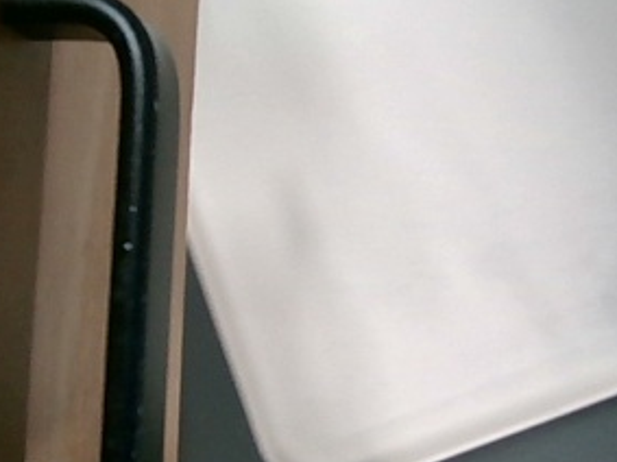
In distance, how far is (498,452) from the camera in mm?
385

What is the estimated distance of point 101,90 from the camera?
200 millimetres

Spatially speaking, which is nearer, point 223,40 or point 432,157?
point 432,157

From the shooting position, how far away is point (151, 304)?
5.77 inches

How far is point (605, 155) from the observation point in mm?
385

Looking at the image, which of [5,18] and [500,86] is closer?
[5,18]

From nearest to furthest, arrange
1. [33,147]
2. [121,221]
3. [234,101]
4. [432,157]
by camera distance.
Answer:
1. [121,221]
2. [33,147]
3. [432,157]
4. [234,101]

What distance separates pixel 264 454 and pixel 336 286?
88 mm

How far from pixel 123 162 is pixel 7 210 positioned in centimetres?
2.9

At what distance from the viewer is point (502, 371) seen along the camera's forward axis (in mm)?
387

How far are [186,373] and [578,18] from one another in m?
0.259

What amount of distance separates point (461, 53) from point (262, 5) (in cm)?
10.5

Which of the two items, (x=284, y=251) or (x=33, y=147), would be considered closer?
(x=33, y=147)

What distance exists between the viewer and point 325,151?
416 millimetres

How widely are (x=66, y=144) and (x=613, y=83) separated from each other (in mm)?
287

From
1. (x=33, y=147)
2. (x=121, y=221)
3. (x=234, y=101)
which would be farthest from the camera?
(x=234, y=101)

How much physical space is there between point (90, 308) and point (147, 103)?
0.061 metres

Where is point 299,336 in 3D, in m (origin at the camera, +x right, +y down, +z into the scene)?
(-0.003, 0.051, 0.411)

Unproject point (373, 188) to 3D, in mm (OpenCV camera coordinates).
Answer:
(33, -21, 409)

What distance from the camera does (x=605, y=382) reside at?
37.6 cm

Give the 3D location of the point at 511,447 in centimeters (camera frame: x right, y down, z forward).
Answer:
(9.4, 10.1, 38.4)

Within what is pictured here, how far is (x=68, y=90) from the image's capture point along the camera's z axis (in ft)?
0.610

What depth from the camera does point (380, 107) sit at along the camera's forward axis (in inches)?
16.21
